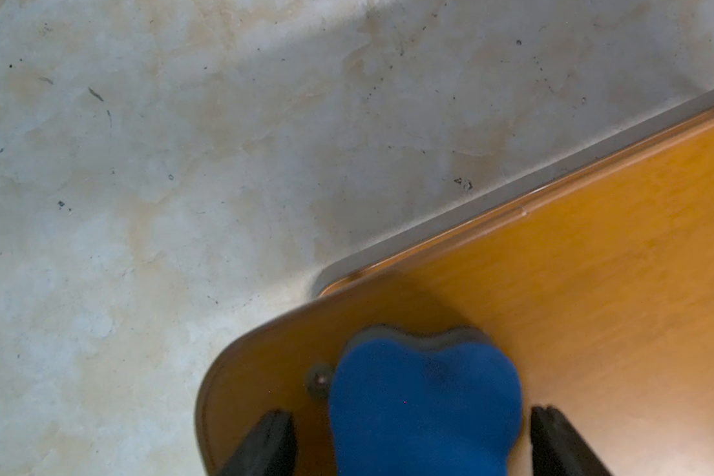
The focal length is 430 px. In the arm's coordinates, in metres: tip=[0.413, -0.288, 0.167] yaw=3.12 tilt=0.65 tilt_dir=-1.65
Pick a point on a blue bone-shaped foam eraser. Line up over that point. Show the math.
Blue bone-shaped foam eraser: pixel (422, 465)
Spot straight below the gripper: (420, 429)
Error right in the picture ≈ 0.000 m
Error up in the picture ≈ -0.001 m
Picture right, in the arm's axes = (cos(yaw), sin(yaw)) = (cos(3.12), sin(3.12)) = (-1.000, 0.022)
Picture up, in the arm's axes = (-sin(yaw), cos(yaw)) = (-0.022, -1.000)
Move = error right × picture right + error up × picture up = 0.000 × (-1.000, 0.022) + (-0.001) × (-0.022, -1.000) = (0.000, 0.001) m
Target = tip + move = (0.413, -0.288) + (0.000, 0.001) = (0.413, -0.287) m
Distance to move = √(0.000² + 0.001²) = 0.001 m
Lined up already (within 0.02 m)? 0.001 < 0.02, so yes
